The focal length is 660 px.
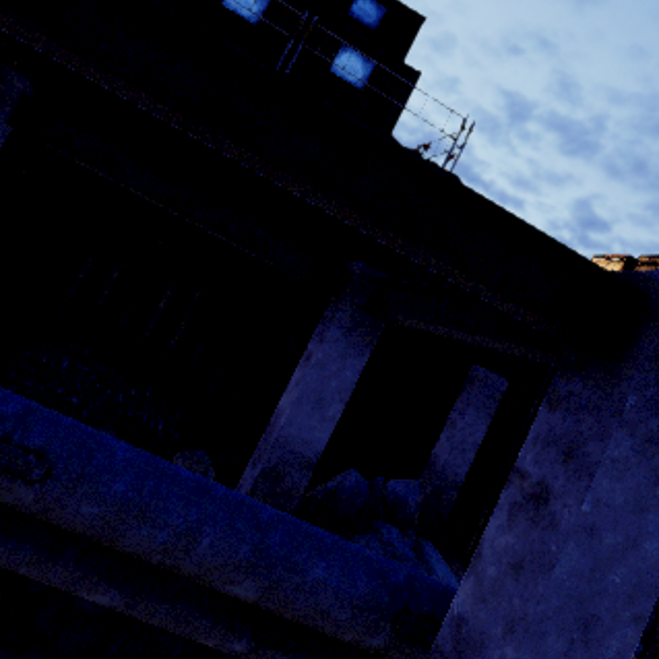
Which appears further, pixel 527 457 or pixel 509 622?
pixel 527 457

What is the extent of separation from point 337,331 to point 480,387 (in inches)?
278

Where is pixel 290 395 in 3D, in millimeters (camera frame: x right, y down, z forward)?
(-501, 774, 8349)

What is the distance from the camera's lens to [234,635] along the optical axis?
223 inches

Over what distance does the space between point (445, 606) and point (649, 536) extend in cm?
253

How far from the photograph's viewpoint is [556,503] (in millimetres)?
3479

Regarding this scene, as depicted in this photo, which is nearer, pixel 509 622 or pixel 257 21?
pixel 509 622

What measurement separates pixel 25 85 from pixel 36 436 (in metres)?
4.49

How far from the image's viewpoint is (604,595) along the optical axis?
3.41 m

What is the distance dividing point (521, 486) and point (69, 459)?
295 centimetres

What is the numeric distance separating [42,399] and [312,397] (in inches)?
193

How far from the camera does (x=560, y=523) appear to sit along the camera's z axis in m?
3.40

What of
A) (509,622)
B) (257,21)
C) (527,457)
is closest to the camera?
(509,622)

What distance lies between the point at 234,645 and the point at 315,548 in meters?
1.21

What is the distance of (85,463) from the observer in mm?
4651

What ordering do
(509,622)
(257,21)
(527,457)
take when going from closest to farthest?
(509,622), (527,457), (257,21)

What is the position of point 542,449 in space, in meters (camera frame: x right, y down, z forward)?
(1.15, 0.63, 3.75)

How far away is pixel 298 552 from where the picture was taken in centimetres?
515

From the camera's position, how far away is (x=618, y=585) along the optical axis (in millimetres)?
3426

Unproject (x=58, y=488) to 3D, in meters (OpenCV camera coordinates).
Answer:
(-1.84, 1.05, 4.56)

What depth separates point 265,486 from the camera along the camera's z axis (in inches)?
319

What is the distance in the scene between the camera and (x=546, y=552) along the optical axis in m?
3.41
